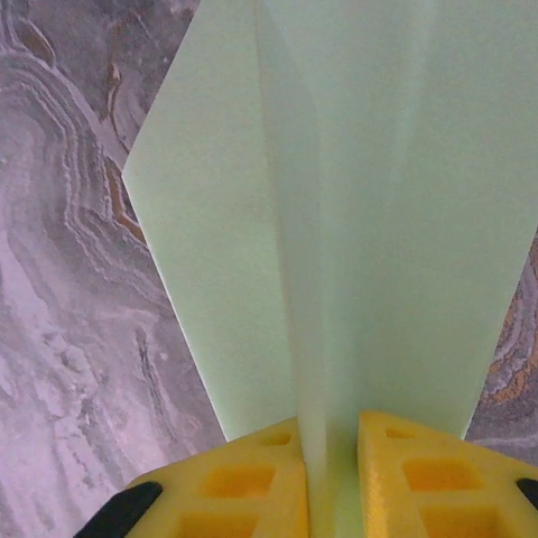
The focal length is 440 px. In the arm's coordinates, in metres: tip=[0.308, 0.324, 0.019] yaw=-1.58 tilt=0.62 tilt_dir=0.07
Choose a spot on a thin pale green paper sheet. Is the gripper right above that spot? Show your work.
Thin pale green paper sheet: pixel (418, 114)
Spot straight below the gripper: (339, 435)
Offset right in the image ≈ 0.019 m
Offset up in the image ≈ 0.071 m
Image right, in the arm's axes = (cos(yaw), sin(yaw)) = (cos(-1.58), sin(-1.58)) = (-0.009, -1.000)
Image up, in the arm's axes = (-sin(yaw), cos(yaw)) = (1.000, -0.009)
Move = offset right × image right + offset up × image up = 0.019 × (-0.009, -1.000) + 0.071 × (1.000, -0.009) = (0.071, -0.020) m
Goal = tip + move = (0.308, 0.324) + (0.071, -0.020) = (0.379, 0.304) m
Length of the move = √(0.071² + (-0.020)²) = 0.074 m
Lined up (within 0.02 m)? 0.074 ≥ 0.02, so no
